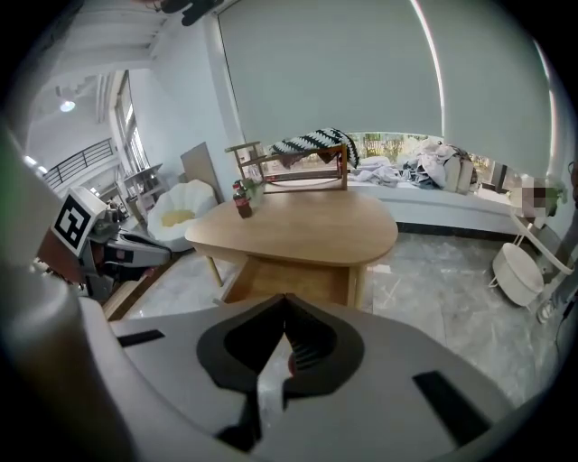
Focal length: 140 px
Operator: Depth to the spot at column 317, row 177, please. [inches] Leave out the unit.
Robot: 40.7
Operator: Compute the depth of the spot at column 394, row 249 in camera coordinates. [inches] Leave out the unit.
Robot: 32.9
Operator: How far is it from the spot at column 317, row 177 over to the spot at column 177, row 199 (inches)? Leave out the unit.
Robot: 64.4
